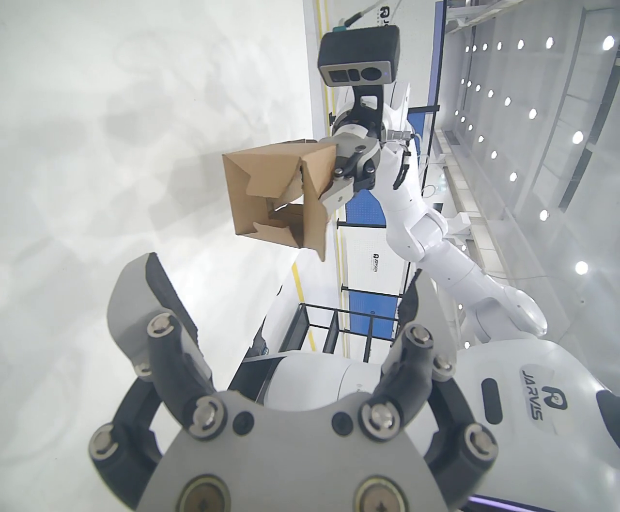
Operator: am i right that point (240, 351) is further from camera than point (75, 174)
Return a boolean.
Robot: True
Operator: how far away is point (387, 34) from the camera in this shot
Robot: About 6.8 inches.
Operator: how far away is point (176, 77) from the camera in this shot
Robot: Around 8.7 inches.
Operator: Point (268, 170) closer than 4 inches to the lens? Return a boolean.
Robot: False
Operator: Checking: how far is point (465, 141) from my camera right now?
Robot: 221.4 inches.
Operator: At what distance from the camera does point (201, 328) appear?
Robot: Point (201, 328) sits about 12.1 inches away.
